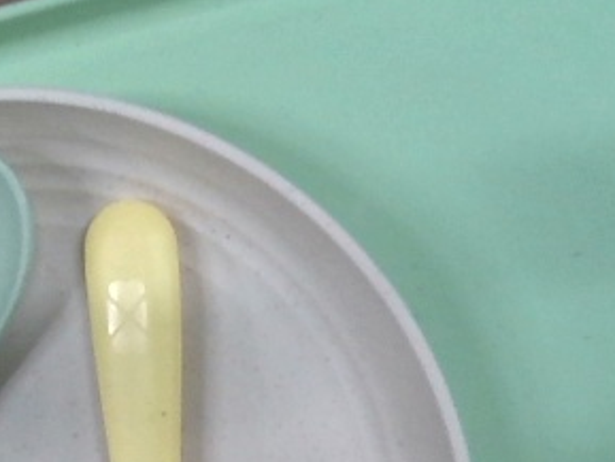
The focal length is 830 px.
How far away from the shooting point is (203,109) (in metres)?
0.197

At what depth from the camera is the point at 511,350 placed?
0.644ft

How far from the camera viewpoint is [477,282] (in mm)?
197

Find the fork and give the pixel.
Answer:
[145, 448]

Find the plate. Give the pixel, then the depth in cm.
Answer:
(345, 448), 19.2 cm

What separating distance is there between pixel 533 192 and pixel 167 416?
98 mm

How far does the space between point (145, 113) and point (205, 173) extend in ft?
0.063

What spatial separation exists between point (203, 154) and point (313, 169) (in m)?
0.034

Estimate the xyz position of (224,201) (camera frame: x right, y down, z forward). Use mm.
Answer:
(-19, -6, 186)

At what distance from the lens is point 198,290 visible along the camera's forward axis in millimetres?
193

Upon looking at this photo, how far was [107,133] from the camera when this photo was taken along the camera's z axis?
7.03 inches

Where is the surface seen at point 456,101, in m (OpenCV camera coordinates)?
(0.033, -0.029, 0.199)

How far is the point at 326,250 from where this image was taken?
17.4cm

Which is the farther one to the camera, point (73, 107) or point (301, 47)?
point (301, 47)

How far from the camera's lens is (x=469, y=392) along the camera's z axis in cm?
19.6

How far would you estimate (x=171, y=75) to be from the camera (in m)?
0.198

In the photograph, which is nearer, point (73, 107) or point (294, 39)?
point (73, 107)

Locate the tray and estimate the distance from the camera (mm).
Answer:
[577, 233], 198 mm

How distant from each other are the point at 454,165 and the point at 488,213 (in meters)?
0.014
